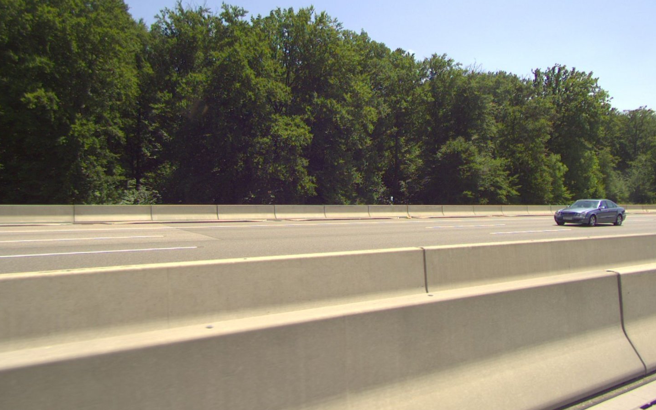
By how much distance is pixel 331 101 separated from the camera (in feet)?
155

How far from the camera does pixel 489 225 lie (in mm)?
23051

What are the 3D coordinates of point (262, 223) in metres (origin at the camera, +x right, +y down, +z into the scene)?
(-3.20, 0.88, 21.63)

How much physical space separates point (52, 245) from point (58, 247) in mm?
825

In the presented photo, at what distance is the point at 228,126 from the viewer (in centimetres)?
4879

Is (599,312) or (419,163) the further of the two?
(419,163)

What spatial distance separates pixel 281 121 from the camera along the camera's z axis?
149ft

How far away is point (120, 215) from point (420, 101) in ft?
193

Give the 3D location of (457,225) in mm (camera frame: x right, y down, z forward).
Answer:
(6381, 974, 22932)

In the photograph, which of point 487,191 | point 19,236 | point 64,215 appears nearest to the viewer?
point 19,236

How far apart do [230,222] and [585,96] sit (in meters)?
81.8

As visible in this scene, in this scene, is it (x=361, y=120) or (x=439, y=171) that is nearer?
(x=361, y=120)

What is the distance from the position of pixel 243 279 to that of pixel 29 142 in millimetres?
43328

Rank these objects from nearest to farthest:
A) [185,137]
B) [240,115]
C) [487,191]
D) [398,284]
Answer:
1. [398,284]
2. [185,137]
3. [240,115]
4. [487,191]

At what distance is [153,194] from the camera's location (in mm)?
50267

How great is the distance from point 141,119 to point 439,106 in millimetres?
45408

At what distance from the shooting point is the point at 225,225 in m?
20.0

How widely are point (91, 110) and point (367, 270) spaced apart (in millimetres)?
41429

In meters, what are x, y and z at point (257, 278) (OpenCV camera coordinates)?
(-0.65, 0.65, 4.12)

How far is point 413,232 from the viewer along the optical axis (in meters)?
18.5

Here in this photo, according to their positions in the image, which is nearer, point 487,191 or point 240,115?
point 240,115

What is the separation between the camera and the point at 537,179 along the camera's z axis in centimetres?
7076

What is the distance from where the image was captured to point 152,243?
12299mm
